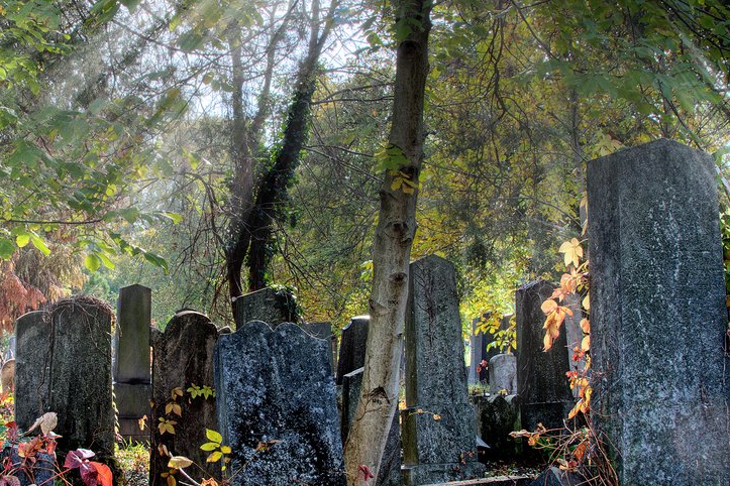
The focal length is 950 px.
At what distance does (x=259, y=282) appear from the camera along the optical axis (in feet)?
43.7

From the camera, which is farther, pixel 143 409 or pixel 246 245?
pixel 246 245

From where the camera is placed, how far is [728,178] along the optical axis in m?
8.80

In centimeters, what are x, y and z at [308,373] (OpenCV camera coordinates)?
(-28, 63, 457)

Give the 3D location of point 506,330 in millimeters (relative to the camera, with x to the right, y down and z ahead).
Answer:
(1583, 1017, 11521)

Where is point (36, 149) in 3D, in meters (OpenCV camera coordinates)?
(-1.79, -0.51, 4.99)

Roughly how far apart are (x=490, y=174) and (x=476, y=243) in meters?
2.85

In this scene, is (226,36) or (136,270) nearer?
(226,36)

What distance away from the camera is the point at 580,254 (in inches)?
203

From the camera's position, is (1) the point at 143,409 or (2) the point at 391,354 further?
(1) the point at 143,409

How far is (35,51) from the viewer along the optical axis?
300 inches

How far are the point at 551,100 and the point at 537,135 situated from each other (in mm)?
1703

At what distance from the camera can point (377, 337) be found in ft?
17.6

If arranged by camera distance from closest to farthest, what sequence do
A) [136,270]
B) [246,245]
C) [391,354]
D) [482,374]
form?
[391,354], [246,245], [482,374], [136,270]

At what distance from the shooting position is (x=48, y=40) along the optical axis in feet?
22.4

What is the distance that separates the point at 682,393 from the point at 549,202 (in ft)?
37.4

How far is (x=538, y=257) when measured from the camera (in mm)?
18279

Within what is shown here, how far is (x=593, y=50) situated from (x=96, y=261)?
11.1ft

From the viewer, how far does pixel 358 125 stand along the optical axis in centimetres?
943

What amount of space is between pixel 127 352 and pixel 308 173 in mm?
5997

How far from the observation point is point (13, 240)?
5.70 meters

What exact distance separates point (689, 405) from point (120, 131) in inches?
163

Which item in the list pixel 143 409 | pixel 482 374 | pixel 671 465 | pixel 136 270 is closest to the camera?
pixel 671 465
